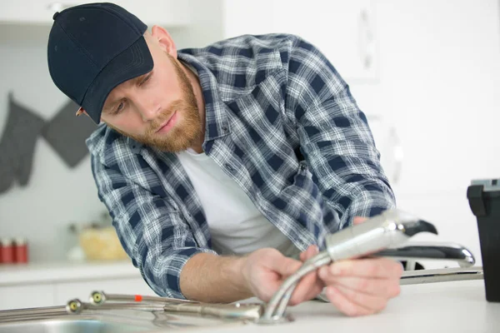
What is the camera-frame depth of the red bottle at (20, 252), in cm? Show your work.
Edge pixels: (21, 238), (21, 263)
Real size across the view: about 10.3 cm
Apparent size = 263 - 238 = 25 px
Focal length: about 670 px
Distance from the camera = focal length * real size / apparent size = 670 * 10.3 / 25 = 276.0 cm
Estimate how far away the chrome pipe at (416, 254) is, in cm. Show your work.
Edge pixels: (373, 253), (475, 263)
Real size across the view: about 11.2 cm
Apparent size = sqrt((475 - 373)^2 + (263 - 253)^2) = 102 px
Distance from the camera = focal length * real size / apparent size = 670 * 11.2 / 102 = 73.6 cm
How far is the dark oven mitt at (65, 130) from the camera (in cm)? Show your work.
Edge pixels: (53, 116), (87, 154)
Real size across the view: about 21.9 cm
Apparent size = sqrt((87 - 53)^2 + (154 - 116)^2) = 51 px
Distance from the camera = focal length * real size / apparent size = 670 * 21.9 / 51 = 287.7 cm
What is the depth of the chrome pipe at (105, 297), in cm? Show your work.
Edge pixels: (90, 301), (195, 301)
Real size across the view: about 13.8 cm
Apparent size = 195 - 90 = 105 px
Distance from the camera = focal length * real size / apparent size = 670 * 13.8 / 105 = 88.1 cm
